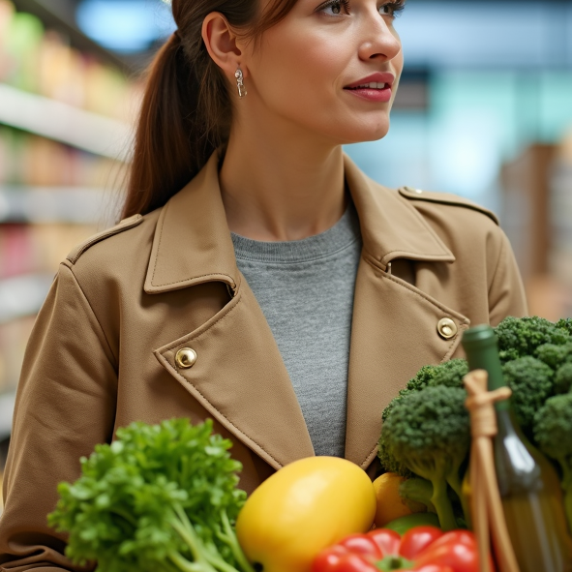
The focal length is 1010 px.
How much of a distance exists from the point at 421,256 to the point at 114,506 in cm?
74

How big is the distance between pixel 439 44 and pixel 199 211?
11.5m

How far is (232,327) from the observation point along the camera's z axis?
153 cm

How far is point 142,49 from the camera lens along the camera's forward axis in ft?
38.1

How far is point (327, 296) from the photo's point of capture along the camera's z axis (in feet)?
5.46

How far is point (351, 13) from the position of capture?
156 cm

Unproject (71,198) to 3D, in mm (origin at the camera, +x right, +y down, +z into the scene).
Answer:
(-1233, -502, 5825)

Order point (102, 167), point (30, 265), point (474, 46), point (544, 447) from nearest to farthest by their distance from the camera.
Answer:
point (544, 447), point (30, 265), point (102, 167), point (474, 46)

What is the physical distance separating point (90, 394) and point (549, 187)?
11417mm

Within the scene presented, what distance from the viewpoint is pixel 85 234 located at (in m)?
6.26

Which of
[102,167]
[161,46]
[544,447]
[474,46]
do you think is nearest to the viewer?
[544,447]

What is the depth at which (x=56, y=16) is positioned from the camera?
5.15 m

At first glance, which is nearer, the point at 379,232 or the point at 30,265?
the point at 379,232

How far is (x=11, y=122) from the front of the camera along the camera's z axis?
14.9 feet

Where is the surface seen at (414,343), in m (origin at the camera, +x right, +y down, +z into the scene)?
(0.20, 0.09, 1.58)

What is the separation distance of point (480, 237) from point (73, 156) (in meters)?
4.53

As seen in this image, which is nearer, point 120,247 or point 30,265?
point 120,247

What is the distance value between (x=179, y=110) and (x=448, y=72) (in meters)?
11.2

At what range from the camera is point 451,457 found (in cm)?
117

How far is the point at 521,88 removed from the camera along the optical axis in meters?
12.6

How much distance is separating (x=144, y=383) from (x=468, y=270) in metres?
0.57

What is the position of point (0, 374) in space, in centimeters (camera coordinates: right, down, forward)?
(-127, 39, 459)

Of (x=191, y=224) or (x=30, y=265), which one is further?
(x=30, y=265)
